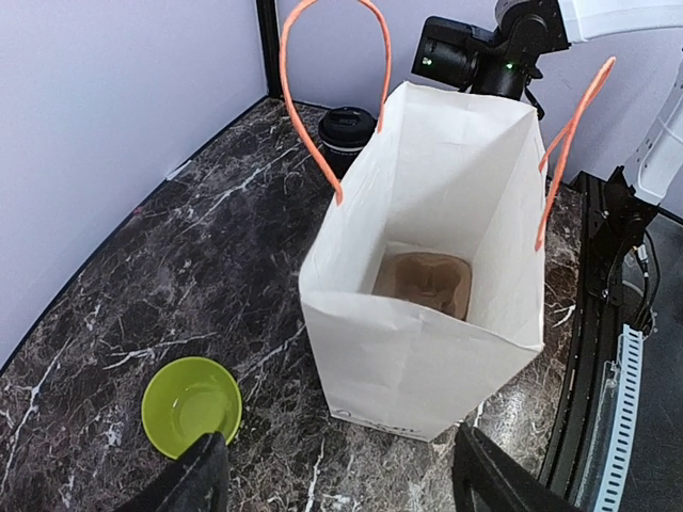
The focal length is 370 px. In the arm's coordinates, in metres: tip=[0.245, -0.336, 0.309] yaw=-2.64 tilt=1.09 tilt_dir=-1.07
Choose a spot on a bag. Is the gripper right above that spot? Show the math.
Bag: at (446, 180)
Where the gripper would land: (344, 489)
Error right in the image ≈ 0.108 m
Error up in the image ≈ 0.255 m
Image right, in the arm's axes = (cos(yaw), sin(yaw)) = (cos(-2.64), sin(-2.64)) = (-0.877, -0.481)
Image up, in the arm's axes = (-sin(yaw), cos(yaw)) = (0.481, -0.877)
Move = error right × image right + error up × image up = 0.108 × (-0.877, -0.481) + 0.255 × (0.481, -0.877) = (0.028, -0.276) m
Goal = tip + move = (0.245, -0.336) + (0.028, -0.276) = (0.273, -0.612) m
Distance to move = √(0.028² + (-0.276)²) = 0.277 m
Lined up (within 0.02 m)? 0.277 ≥ 0.02, so no
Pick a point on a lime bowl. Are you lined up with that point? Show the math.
Lime bowl: at (193, 397)
Where the gripper would land: (344, 489)
Error right in the image ≈ -0.167 m
Error up in the image ≈ 0.094 m
Image right, in the arm's axes = (cos(yaw), sin(yaw)) = (cos(-2.64), sin(-2.64)) = (-0.877, -0.481)
Image up, in the arm's axes = (-sin(yaw), cos(yaw)) = (0.481, -0.877)
Move = error right × image right + error up × image up = -0.167 × (-0.877, -0.481) + 0.094 × (0.481, -0.877) = (0.192, -0.002) m
Goal = tip + move = (0.245, -0.336) + (0.192, -0.002) = (0.437, -0.338) m
Distance to move = √(0.192² + (-0.002)²) = 0.192 m
Lined up (within 0.02 m)? 0.192 ≥ 0.02, so no
